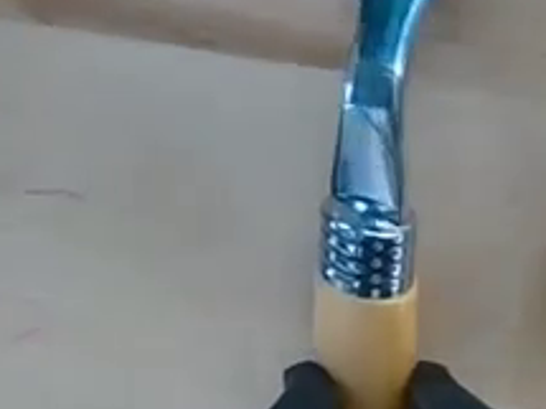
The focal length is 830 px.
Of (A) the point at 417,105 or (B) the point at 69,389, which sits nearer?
(A) the point at 417,105

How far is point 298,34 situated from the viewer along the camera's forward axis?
0.095 meters

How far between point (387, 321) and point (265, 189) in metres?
0.024

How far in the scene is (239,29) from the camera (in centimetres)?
9.7

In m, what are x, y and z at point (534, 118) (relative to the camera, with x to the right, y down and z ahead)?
(0.029, -0.010, 0.092)

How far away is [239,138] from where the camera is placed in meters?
0.104

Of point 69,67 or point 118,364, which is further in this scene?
point 118,364

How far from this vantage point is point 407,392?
9.9 cm

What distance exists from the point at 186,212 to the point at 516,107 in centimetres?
4.5

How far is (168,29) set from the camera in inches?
3.93

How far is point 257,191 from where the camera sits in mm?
107

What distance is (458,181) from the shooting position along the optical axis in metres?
0.098

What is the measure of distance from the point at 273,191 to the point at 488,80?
0.031 metres

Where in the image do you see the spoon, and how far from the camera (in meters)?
[379, 102], 0.090 meters

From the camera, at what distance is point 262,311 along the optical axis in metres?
0.116

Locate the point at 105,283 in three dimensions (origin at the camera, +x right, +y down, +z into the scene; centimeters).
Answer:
(-2.5, 1.2, 12.2)

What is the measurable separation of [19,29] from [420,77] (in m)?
0.051
